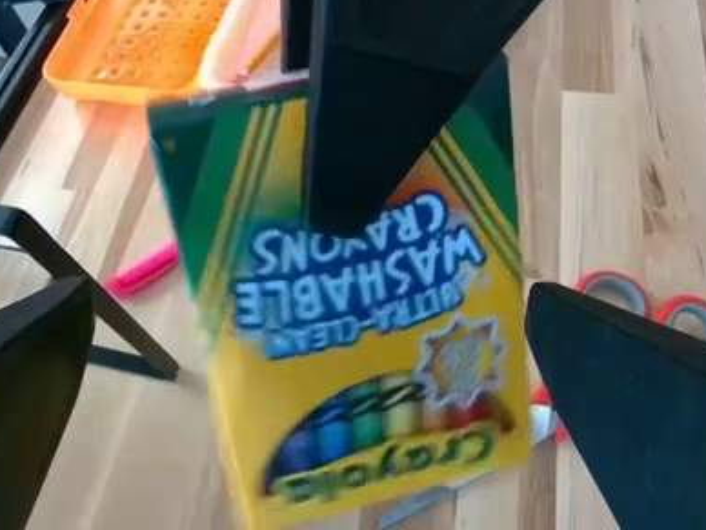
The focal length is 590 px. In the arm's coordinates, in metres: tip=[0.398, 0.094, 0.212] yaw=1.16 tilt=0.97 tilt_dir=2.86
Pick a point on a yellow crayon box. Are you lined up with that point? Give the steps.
Yellow crayon box: pixel (357, 294)
Spot straight below the gripper: (332, 339)
Offset right in the picture: about 0.005 m
Offset up in the picture: about 0.008 m
Picture right, in the arm's axes = (cos(yaw), sin(yaw)) = (cos(1.16), sin(1.16)) = (0.399, 0.917)
Picture up, in the arm's axes = (-sin(yaw), cos(yaw)) = (-0.917, 0.399)
Move = offset right * picture right + offset up * picture up = 0.005 * (0.399, 0.917) + 0.008 * (-0.917, 0.399) = (-0.005, 0.008) m
Goal = tip + move = (0.398, 0.094) + (-0.005, 0.008) = (0.393, 0.102) m
Distance to move = sqrt((-0.005)^2 + 0.008^2) = 0.009 m
Lined up (within 0.02 m)? 0.009 < 0.02, so yes
